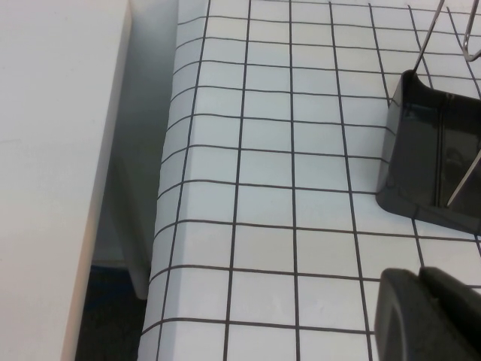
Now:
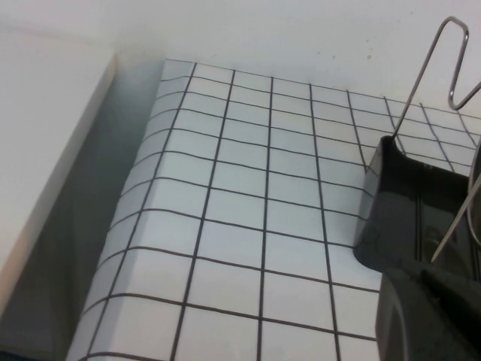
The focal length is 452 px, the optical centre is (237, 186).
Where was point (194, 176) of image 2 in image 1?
[224, 139]
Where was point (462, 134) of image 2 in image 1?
out of view
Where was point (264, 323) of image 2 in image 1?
[299, 277]
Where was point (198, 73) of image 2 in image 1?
[213, 10]
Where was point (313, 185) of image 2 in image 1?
[336, 130]
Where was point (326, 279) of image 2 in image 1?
[351, 229]
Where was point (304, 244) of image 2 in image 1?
[330, 197]
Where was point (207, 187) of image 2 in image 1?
[238, 149]
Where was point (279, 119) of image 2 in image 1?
[300, 55]
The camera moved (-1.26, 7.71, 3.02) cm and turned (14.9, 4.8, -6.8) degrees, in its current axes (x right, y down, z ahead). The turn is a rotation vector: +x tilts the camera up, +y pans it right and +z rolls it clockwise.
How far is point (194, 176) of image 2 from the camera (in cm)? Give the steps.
Match in image 1: (224, 139)
Lens distortion: small
Without the rotation = (224, 139) rotated by (-14.9, -4.8, 6.8) degrees = (184, 254)
Parallax in y = 254 - 176 = 78 px
Pixels from centre = 254 - 186 = 68 px
Depth = (focal length * move down - pixels from centre * move ahead) / parallax = (452 * 7.71 - 68 * 3.02) / 78 = (3484.92 - 205.36) / 78 = 3279.56 / 78 = 42.0 cm
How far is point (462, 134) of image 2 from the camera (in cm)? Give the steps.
Match in image 1: out of view, so can't triangulate
Estimated depth ≈ 59.2 cm
